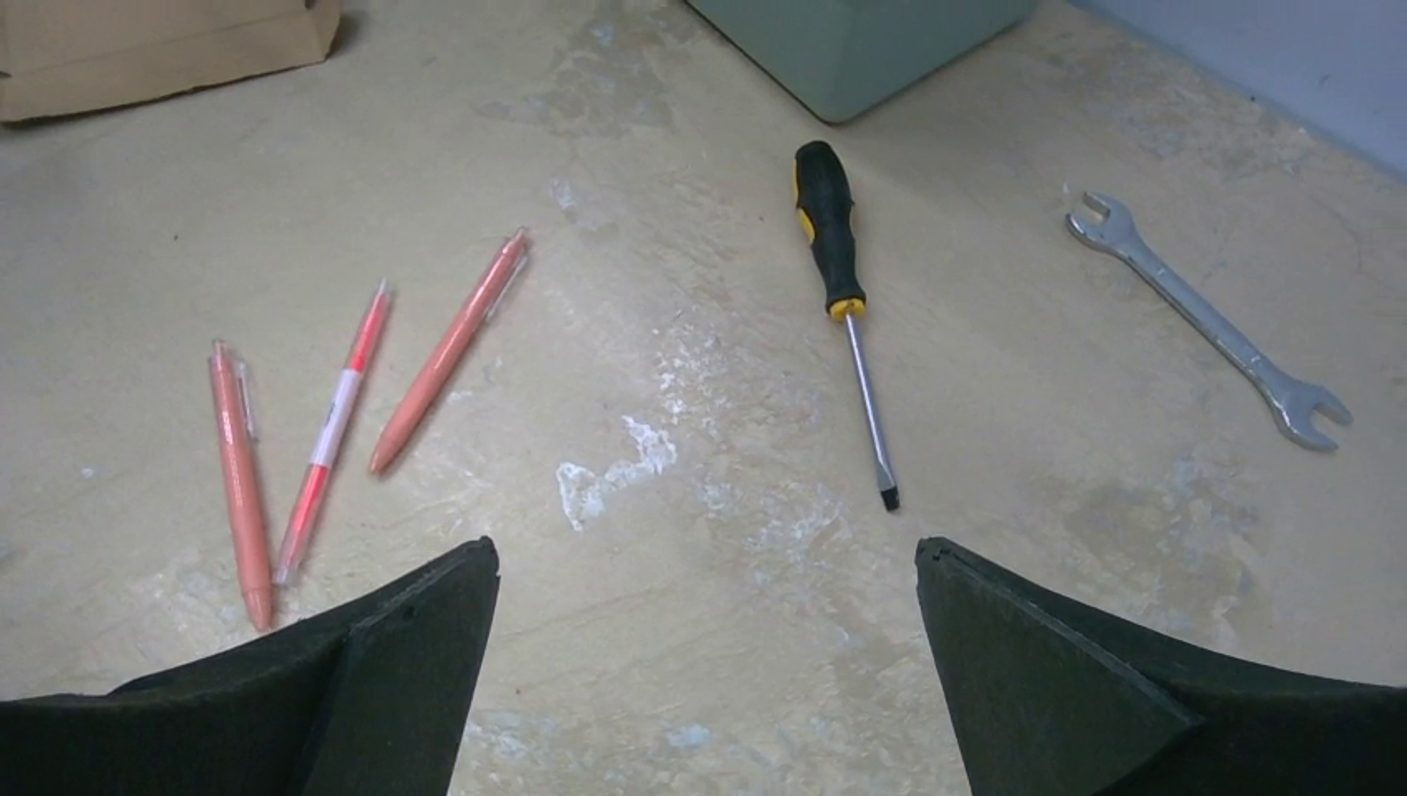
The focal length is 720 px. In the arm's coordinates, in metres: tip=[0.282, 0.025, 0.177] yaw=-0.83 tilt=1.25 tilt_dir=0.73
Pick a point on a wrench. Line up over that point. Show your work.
Wrench: pixel (1105, 232)
Going straight down, the gripper lands at: (703, 639)
Offset right in the image ~ 0.218 m
Offset up in the image ~ 0.211 m
Image right, in the arm's axes = (cos(yaw), sin(yaw)) = (cos(-0.83), sin(-0.83)) = (0.675, -0.738)
Image up, in the arm's axes = (-sin(yaw), cos(yaw)) = (0.738, 0.675)
Move = offset right * image right + offset up * image up = 0.218 * (0.675, -0.738) + 0.211 * (0.738, 0.675) = (0.303, -0.018) m
Target = tip + move = (0.282, 0.025) + (0.303, -0.018) = (0.585, 0.007) m
Length of the move = sqrt(0.303**2 + (-0.018)**2) = 0.304 m
Lined up already (within 0.02 m)? 0.304 >= 0.02, so no
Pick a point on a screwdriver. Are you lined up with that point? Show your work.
Screwdriver: pixel (818, 178)
Going straight down, the gripper lands at: (703, 639)
Offset right in the image ~ 0.059 m
Offset up in the image ~ 0.226 m
Image right, in the arm's axes = (cos(yaw), sin(yaw)) = (cos(-0.83), sin(-0.83)) = (0.675, -0.738)
Image up, in the arm's axes = (-sin(yaw), cos(yaw)) = (0.738, 0.675)
Move = offset right * image right + offset up * image up = 0.059 * (0.675, -0.738) + 0.226 * (0.738, 0.675) = (0.207, 0.109) m
Target = tip + move = (0.282, 0.025) + (0.207, 0.109) = (0.489, 0.134) m
Length of the move = sqrt(0.207**2 + 0.109**2) = 0.234 m
Lined up (within 0.02 m)? 0.234 >= 0.02, so no
